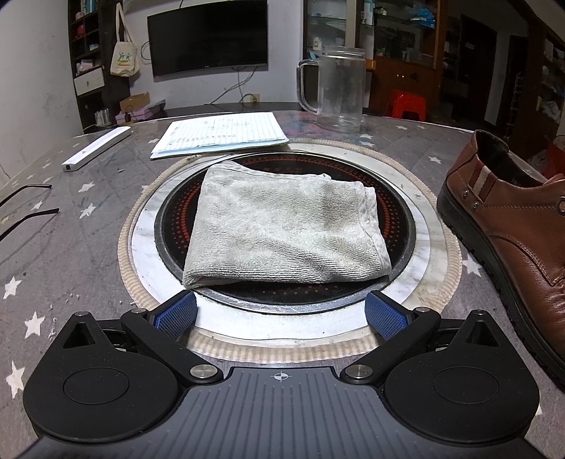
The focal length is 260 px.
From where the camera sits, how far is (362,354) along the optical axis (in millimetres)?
123

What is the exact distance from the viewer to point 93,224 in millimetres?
205

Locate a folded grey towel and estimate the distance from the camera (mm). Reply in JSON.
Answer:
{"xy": [286, 230], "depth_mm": 190}

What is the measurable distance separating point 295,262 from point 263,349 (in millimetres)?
59

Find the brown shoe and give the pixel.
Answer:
(509, 226)

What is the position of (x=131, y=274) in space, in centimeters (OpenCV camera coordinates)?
(-10.5, 3.0, 16.3)

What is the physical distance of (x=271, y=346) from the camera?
12.9 centimetres

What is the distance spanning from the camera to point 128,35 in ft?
5.085

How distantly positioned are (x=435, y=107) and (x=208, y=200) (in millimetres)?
2718

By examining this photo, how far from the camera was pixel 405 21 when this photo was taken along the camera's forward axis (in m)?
1.670

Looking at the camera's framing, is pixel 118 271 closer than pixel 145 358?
No

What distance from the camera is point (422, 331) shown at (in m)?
0.072

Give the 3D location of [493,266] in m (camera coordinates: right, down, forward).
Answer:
(0.157, 0.026, 0.147)

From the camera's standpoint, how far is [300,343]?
13.0 cm

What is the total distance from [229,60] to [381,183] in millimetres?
2173

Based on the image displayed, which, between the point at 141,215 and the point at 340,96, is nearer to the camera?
the point at 141,215

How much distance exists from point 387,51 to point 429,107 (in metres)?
0.664

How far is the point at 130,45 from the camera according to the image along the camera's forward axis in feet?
5.205

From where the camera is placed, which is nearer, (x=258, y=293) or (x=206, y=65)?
(x=258, y=293)
